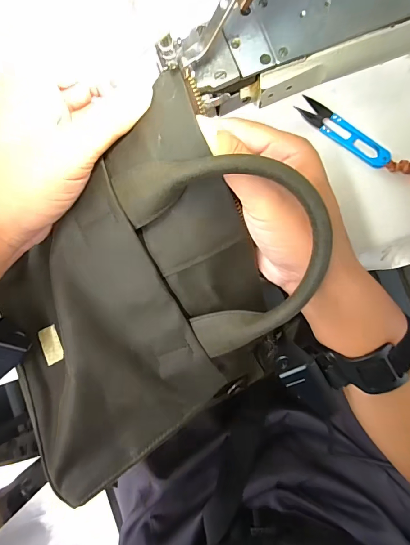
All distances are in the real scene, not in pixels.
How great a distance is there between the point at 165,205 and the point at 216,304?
0.264 feet

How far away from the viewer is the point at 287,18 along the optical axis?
192mm

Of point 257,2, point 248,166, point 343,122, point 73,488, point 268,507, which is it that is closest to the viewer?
point 248,166

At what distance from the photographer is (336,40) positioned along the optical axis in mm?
191

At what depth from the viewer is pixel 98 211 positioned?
207mm

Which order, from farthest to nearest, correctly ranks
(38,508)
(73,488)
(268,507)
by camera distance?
(38,508)
(268,507)
(73,488)

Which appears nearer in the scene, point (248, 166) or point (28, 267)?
point (248, 166)

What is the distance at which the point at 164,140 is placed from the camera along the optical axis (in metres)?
0.189

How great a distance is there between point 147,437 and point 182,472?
0.175 meters

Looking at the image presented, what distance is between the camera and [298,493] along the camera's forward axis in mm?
373

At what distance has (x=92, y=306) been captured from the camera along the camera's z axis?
224 millimetres

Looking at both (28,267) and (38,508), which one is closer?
(28,267)

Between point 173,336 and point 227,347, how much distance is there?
0.131 ft

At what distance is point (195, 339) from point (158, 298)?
42 millimetres

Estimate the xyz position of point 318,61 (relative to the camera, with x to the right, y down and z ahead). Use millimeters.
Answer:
(69, -128, 197)

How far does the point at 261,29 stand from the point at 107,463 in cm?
30.7

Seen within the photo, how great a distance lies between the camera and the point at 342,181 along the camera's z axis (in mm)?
322

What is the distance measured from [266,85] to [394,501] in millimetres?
452

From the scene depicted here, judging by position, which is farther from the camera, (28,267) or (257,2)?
(28,267)

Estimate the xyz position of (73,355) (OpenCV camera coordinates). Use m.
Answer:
(-0.090, 0.057, 0.218)

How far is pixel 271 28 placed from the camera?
0.632ft

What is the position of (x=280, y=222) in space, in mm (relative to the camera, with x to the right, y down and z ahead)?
(44, -29, 188)

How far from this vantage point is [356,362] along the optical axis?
239 mm
